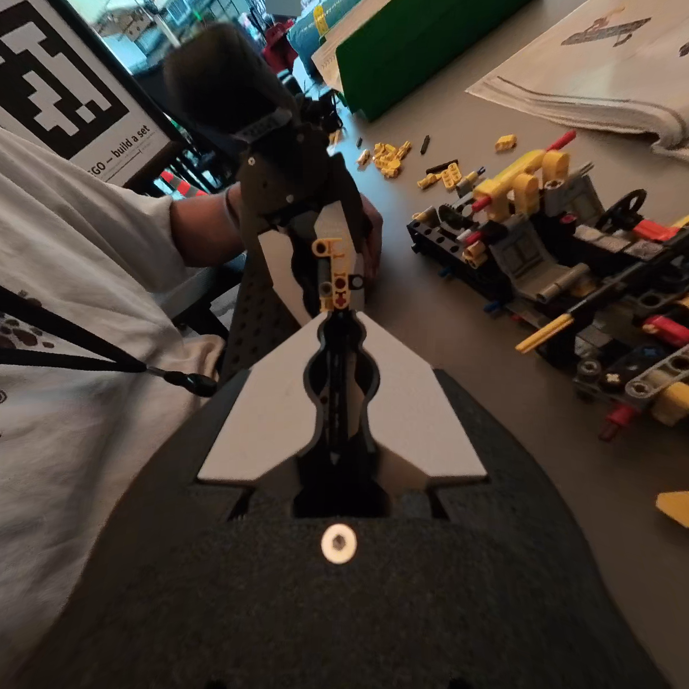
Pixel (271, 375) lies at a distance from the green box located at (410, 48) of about 20.8 in.
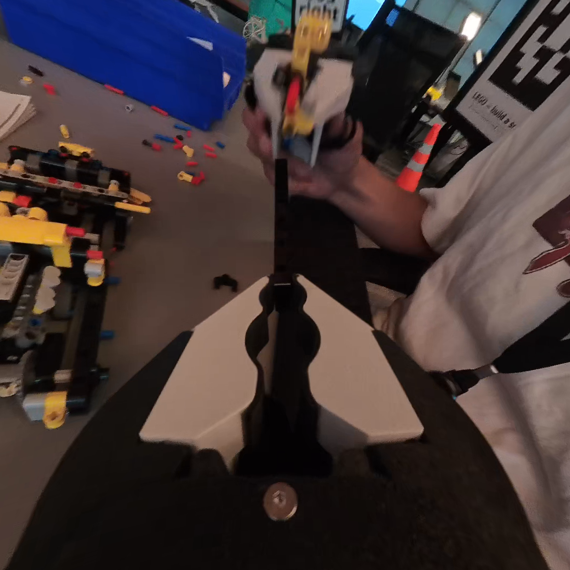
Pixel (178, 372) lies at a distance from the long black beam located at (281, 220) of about 3.9 in.
